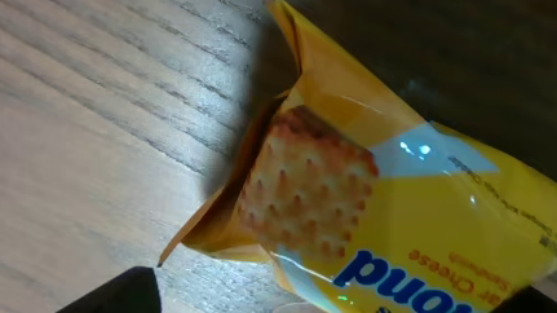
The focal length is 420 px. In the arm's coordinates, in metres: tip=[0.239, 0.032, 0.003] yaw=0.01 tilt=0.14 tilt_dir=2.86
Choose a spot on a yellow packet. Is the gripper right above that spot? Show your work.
Yellow packet: pixel (407, 225)
Where the gripper would land: (322, 246)
Gap right in the picture ≈ 0.017 m
Gap up in the picture ≈ 0.030 m
Picture right, in the arm's axes = (cos(yaw), sin(yaw)) = (cos(0.01), sin(0.01)) = (1.000, 0.010)
Picture up, in the arm's axes = (-sin(yaw), cos(yaw)) = (-0.010, 1.000)
Move = gap right × picture right + gap up × picture up = 0.017 × (1.000, 0.010) + 0.030 × (-0.010, 1.000) = (0.017, 0.030) m
New position = tip + move = (0.239, 0.032) + (0.017, 0.030) = (0.256, 0.062) m
Length of the move = √(0.017² + 0.030²) = 0.034 m
Lined up (within 0.02 m)? 0.034 ≥ 0.02, so no
